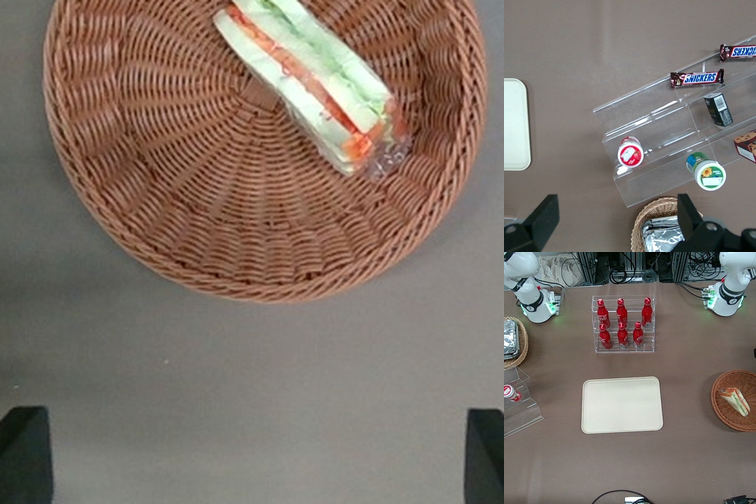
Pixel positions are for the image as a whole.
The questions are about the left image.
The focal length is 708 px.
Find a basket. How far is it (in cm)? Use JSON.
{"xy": [149, 168], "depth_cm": 53.5}
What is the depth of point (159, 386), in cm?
58.6
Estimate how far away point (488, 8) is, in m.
0.491
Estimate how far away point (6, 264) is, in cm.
56.5
